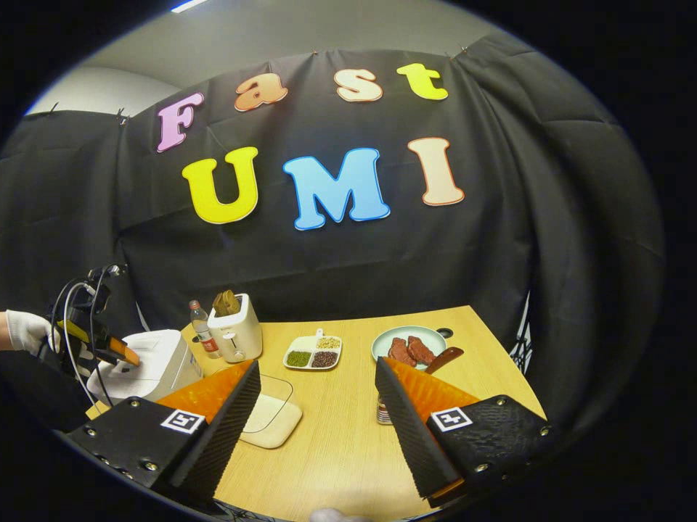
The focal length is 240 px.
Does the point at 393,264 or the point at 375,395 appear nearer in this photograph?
the point at 375,395

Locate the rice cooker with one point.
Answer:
(160,359)

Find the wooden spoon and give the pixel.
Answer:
[445,358]

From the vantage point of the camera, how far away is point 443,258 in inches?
33.32

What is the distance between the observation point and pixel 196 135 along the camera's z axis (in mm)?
678

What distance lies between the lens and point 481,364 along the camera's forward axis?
452 mm

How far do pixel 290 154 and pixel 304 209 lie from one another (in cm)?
23.6

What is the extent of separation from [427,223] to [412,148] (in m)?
0.32

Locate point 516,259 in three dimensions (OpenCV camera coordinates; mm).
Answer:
(699, -14, 782)

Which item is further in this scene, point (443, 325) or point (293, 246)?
point (293, 246)

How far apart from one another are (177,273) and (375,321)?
84.9cm

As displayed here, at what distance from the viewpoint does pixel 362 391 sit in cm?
44.8

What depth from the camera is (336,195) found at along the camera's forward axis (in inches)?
30.75

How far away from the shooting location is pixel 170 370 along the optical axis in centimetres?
32.3

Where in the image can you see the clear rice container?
[268, 417]

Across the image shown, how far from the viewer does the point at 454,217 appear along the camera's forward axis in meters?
0.81

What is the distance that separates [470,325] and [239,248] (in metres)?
0.86

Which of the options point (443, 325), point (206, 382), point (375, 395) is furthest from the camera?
point (443, 325)

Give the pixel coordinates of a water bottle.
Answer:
[201,330]

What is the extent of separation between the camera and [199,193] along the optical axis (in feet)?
2.42

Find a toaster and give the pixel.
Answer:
(236, 333)

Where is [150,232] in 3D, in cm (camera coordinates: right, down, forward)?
(-86.4, -15.5, 75.3)

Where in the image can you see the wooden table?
(338, 449)
